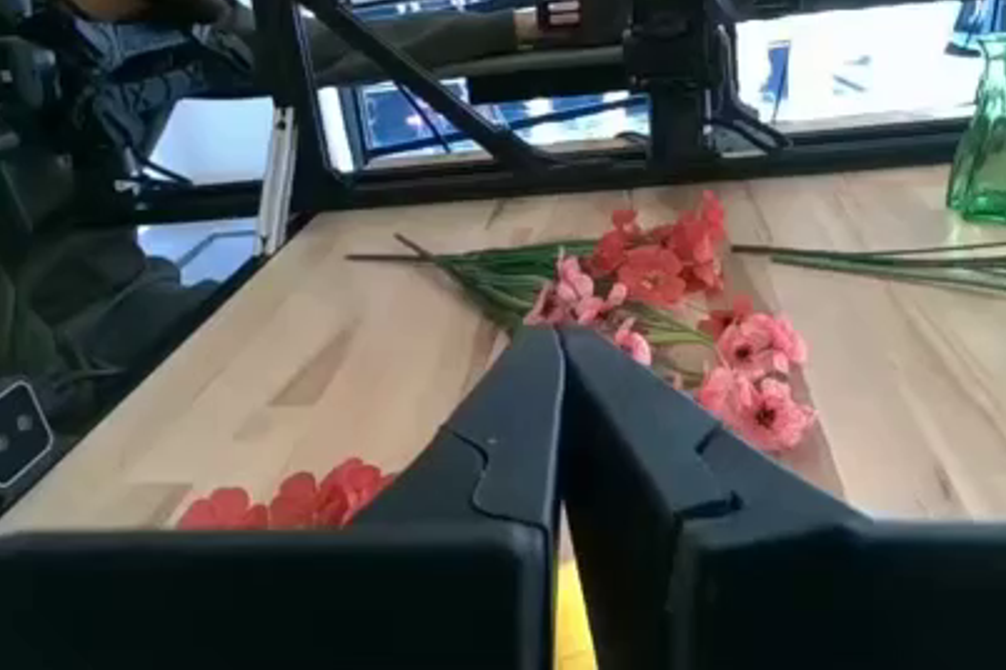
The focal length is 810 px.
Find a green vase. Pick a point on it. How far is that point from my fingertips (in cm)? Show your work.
Where the fingertips would meet: at (567, 358), depth ≈ 10.9 cm
Green vase: at (999, 191), depth ≈ 56.8 cm
Forward = object depth - fingertip depth = 56.8 - 10.9 = 45.9 cm
Right of the fingertips ≈ 35.0 cm
Down from the fingertips ≈ -3.9 cm
Straight-line distance = sqrt(forward^2 + right^2 + down^2) = sqrt(45.9^2 + 35.0^2 + (-3.9)^2) = 57.9 cm
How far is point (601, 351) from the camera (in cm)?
9.5
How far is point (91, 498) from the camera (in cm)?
40.7
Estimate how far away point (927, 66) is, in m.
3.21
